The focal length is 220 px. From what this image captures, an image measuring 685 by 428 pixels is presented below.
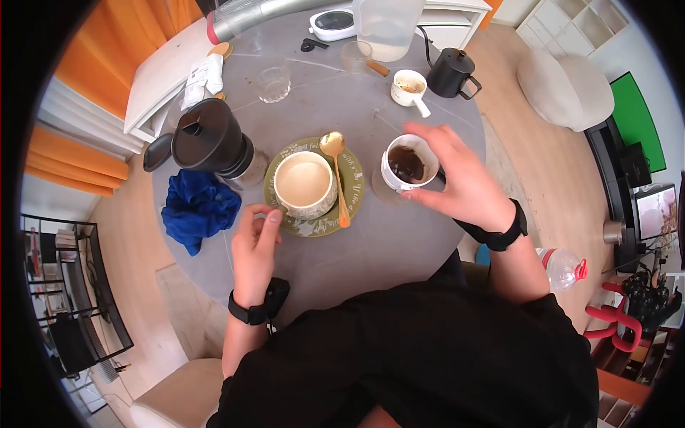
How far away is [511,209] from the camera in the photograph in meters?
0.213

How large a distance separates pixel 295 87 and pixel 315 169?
0.200m

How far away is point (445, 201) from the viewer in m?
0.224

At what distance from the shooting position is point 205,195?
32.6 centimetres

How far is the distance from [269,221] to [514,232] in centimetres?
29.4

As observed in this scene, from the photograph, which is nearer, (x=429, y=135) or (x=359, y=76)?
(x=429, y=135)

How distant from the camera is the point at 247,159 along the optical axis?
282 millimetres

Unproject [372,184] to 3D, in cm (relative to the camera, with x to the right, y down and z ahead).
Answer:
(2.2, -5.9, 36.7)

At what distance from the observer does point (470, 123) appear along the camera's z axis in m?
0.387

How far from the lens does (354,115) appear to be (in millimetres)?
378

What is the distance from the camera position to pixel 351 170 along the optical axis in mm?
346

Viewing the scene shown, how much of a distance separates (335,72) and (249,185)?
0.291 meters

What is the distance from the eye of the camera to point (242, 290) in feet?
0.804

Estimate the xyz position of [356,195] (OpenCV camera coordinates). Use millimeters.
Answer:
(-5, -38, 342)

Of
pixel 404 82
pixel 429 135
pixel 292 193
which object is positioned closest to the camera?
pixel 429 135

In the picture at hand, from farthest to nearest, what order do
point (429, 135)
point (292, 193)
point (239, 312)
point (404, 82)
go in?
1. point (404, 82)
2. point (292, 193)
3. point (239, 312)
4. point (429, 135)

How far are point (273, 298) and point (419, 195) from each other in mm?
248

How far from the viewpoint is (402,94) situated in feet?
1.137

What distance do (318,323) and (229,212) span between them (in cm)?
24.6

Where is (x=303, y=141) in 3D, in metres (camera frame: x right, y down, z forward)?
(-0.094, -0.130, 0.345)

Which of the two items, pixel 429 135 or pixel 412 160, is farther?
pixel 412 160

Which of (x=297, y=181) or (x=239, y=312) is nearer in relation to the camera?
(x=239, y=312)

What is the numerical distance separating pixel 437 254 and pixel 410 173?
0.163 meters
